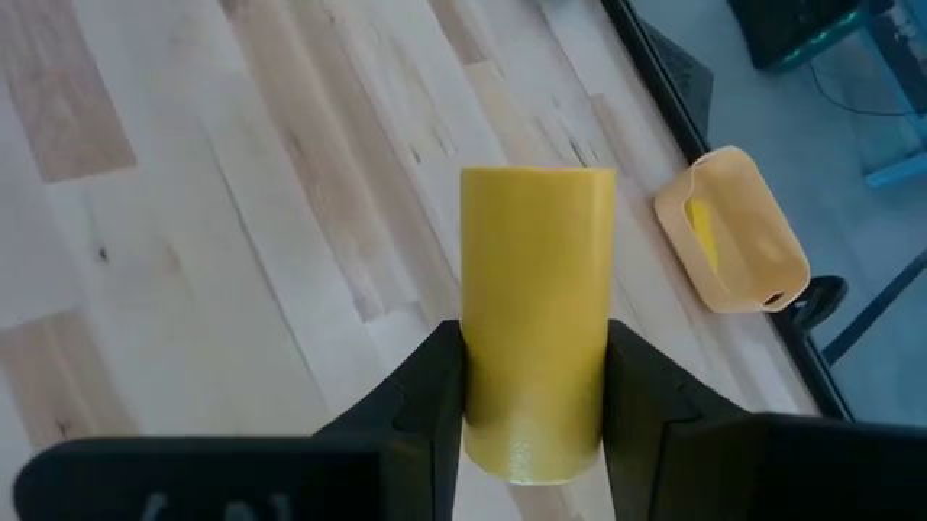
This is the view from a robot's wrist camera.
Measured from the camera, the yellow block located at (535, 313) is 0.08 m away.
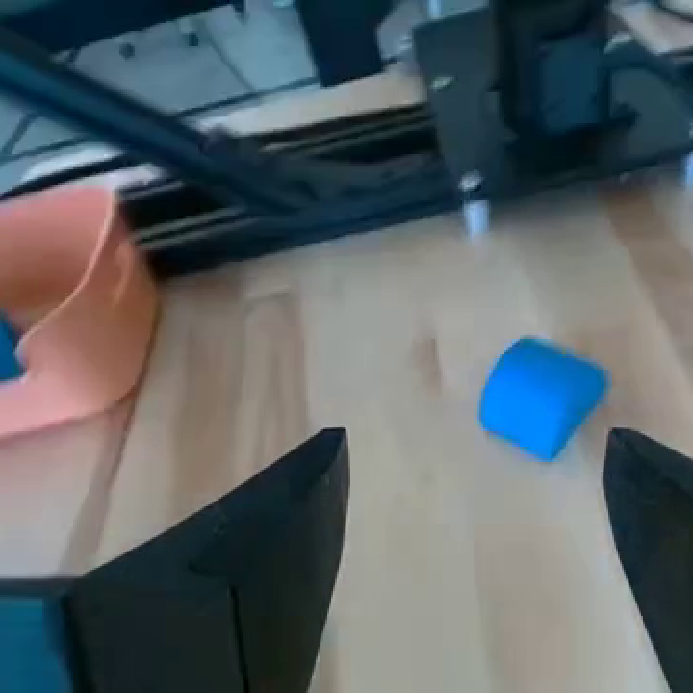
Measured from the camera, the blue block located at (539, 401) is 0.21 m away.
